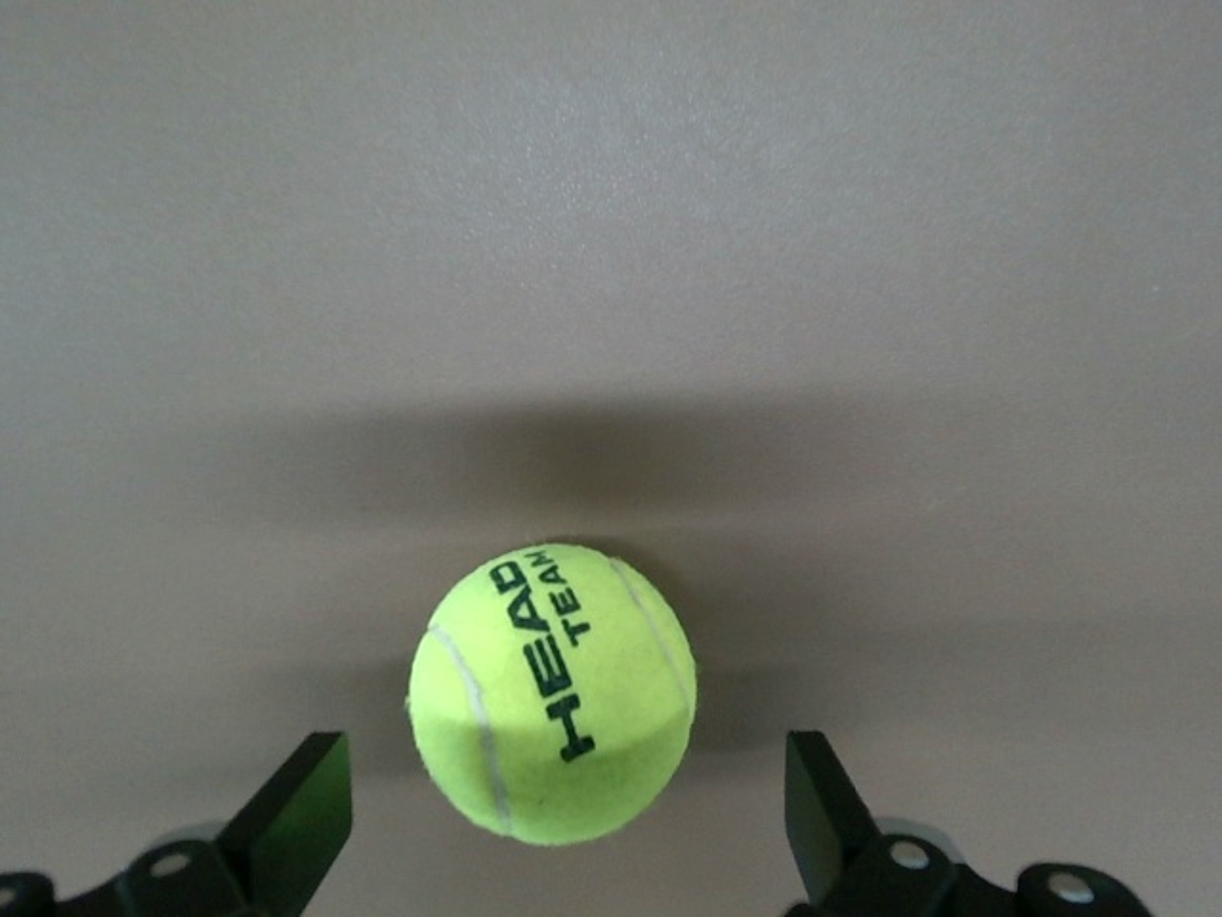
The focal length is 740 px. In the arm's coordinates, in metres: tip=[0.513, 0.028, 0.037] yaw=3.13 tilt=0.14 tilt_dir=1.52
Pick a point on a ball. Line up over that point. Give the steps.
Ball: at (552, 692)
Spot straight below the gripper: (570, 746)
Error right in the picture ≈ -0.002 m
Error up in the picture ≈ 0.022 m
Picture right, in the arm's axes = (cos(yaw), sin(yaw)) = (cos(3.13), sin(3.13)) = (-1.000, 0.012)
Picture up, in the arm's axes = (-sin(yaw), cos(yaw)) = (-0.012, -1.000)
Move = error right · picture right + error up · picture up = -0.002 · (-1.000, 0.012) + 0.022 · (-0.012, -1.000) = (0.002, -0.022) m
New position = tip + move = (0.513, 0.028) + (0.002, -0.022) = (0.515, 0.006) m
Distance to move = √(0.002² + (-0.022)²) = 0.022 m
Lined up before moving (within 0.02 m)? 0.022 ≥ 0.02, so no
